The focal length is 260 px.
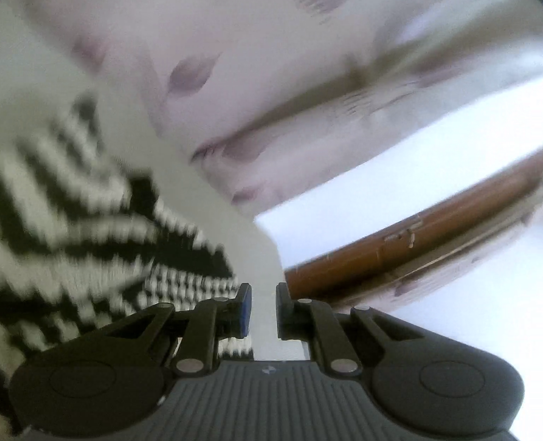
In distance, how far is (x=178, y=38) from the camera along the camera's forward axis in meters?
0.28

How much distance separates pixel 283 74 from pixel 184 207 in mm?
252

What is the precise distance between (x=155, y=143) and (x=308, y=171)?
31.9 centimetres

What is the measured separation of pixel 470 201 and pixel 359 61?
899mm

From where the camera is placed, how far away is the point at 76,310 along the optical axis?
0.445 ft

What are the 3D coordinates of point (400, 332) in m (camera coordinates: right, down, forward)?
(0.043, 0.037, 0.074)

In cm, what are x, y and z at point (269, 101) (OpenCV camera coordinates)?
(-0.3, -19.6, 40.1)

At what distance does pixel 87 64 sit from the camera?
0.24m

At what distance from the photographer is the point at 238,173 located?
49.7 cm

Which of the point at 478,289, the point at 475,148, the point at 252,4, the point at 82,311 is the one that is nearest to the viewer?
the point at 82,311

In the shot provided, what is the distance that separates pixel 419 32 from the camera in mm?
305

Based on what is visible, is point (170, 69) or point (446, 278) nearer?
point (170, 69)

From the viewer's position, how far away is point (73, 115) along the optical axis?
208mm

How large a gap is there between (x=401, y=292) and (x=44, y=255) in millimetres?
1382

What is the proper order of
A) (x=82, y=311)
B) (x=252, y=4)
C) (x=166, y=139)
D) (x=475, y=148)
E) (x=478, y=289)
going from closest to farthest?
(x=82, y=311), (x=252, y=4), (x=166, y=139), (x=475, y=148), (x=478, y=289)

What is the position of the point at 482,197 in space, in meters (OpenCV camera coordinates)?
(0.947, -0.108, 0.886)

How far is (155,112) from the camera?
365 millimetres

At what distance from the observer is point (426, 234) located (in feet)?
3.33

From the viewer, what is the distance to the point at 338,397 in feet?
0.16

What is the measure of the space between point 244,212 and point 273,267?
15.0 cm

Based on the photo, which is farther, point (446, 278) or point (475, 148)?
point (446, 278)

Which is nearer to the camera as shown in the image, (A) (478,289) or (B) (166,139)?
(B) (166,139)

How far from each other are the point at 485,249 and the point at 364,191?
0.92 m
